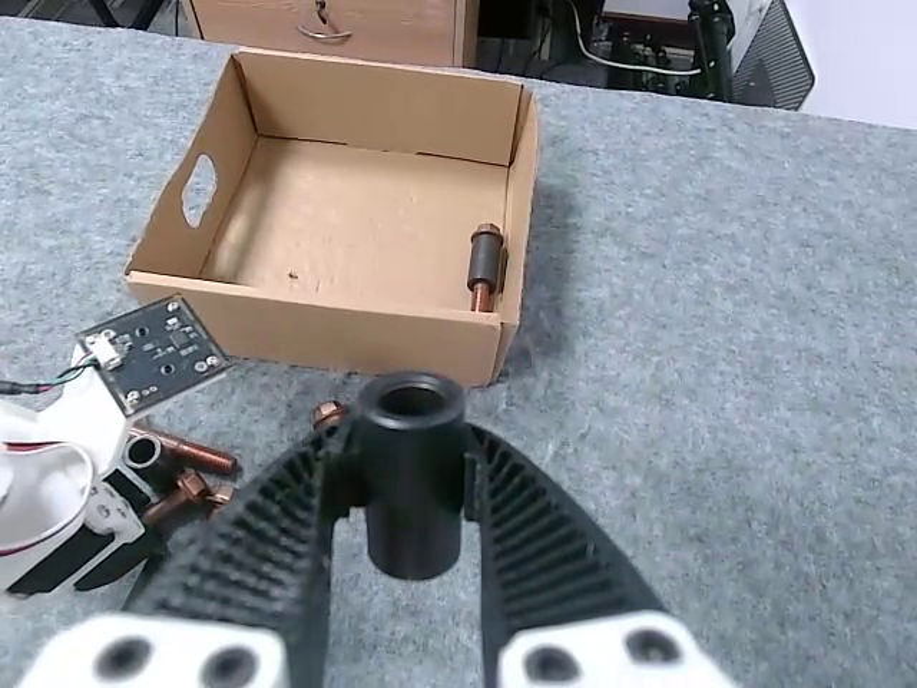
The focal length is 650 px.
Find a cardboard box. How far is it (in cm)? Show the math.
Pixel: (361, 171)
Edge pixels: (314, 365), (350, 60)
Size in pixels = sqrt((350 - 314)**2 + (365 - 60)**2) = 307 px
Actual size ~ 18.6 cm
Distance = focal length * actual size / size in pixels = 650 * 18.6 / 307 = 39.4 cm
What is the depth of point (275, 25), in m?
1.033
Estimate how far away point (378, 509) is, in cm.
12.6
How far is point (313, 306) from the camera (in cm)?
30.6
